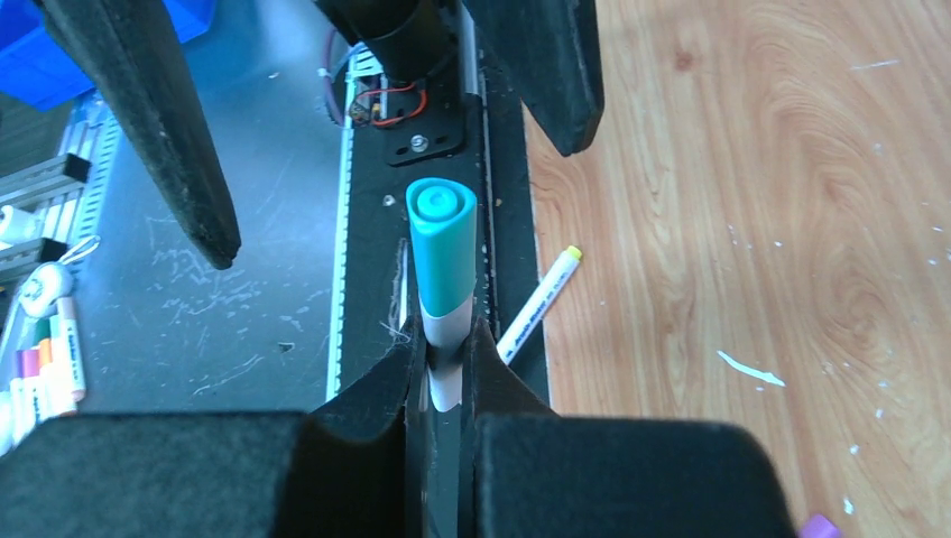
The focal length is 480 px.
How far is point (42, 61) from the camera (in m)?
0.59
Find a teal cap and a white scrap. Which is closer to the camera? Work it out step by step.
Teal cap: at (441, 201), depth ≈ 7.9 cm
White scrap: at (764, 376), depth ≈ 25.2 cm
Depths: 7.9 < 25.2
Closer: teal cap
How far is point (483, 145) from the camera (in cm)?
37.6
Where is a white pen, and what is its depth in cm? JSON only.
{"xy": [553, 283], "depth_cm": 30.4}
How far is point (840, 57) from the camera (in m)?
0.29
